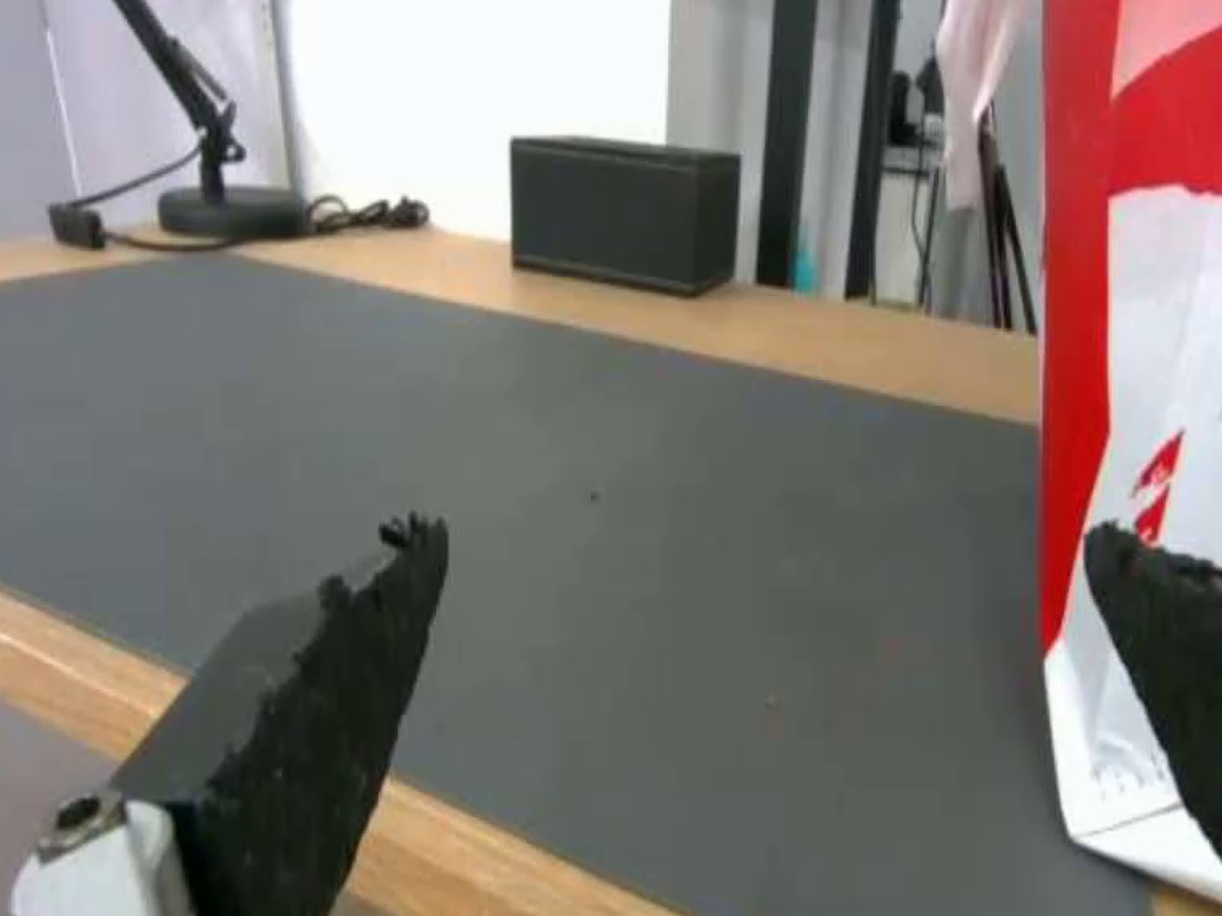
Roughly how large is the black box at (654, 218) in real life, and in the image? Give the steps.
Physical size ≈ 22.5 cm
Edge pixels: (513, 204), (737, 227)
Size in the image = √((737 − 513)² + (227 − 204)²) = 225 px
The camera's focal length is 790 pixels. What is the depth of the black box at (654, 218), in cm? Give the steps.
Depth = focal length × physical size / size in the image = 790 × 22.5 / 225 = 79.0 cm
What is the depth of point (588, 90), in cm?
85.9
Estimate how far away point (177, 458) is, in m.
0.417
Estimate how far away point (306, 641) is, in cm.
9.0
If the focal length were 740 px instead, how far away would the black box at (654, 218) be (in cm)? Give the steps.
Depth = focal length × physical size / size in the image = 740 × 22.5 / 225 = 74.0 cm
